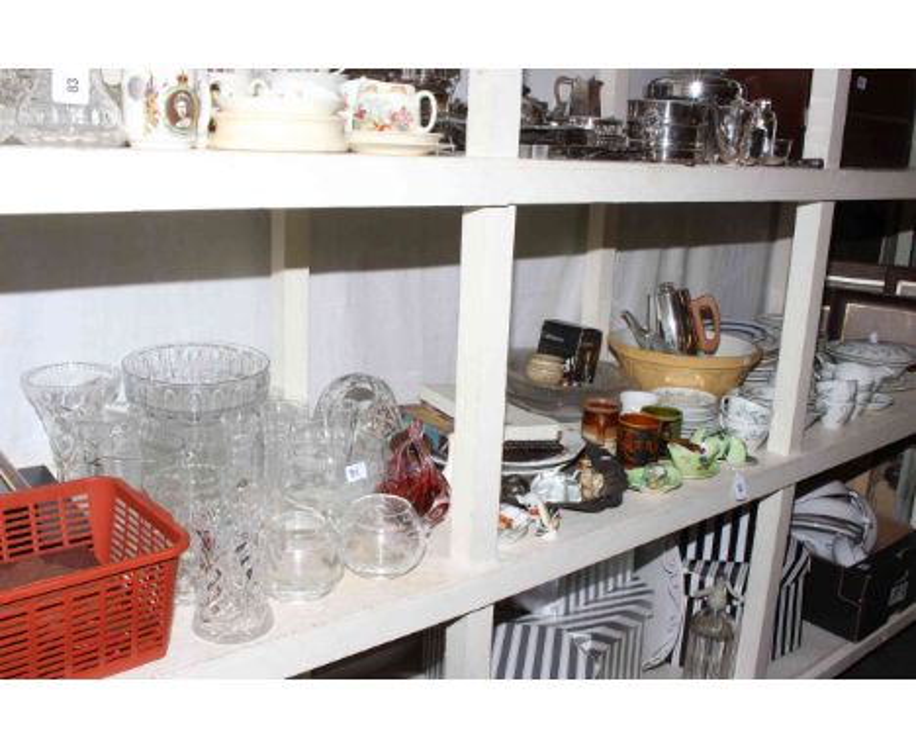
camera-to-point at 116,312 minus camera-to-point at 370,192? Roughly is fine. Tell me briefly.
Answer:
Roughly 0.5 m farther from the camera.
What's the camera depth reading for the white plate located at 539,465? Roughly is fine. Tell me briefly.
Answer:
2.3 m, roughly.
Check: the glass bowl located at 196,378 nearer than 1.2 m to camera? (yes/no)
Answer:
No
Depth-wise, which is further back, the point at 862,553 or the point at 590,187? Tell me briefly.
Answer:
Farther: the point at 862,553
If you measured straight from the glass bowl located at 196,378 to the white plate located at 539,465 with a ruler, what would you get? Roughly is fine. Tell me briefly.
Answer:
About 0.6 m.
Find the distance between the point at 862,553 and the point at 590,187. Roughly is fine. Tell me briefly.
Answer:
Roughly 1.4 m.
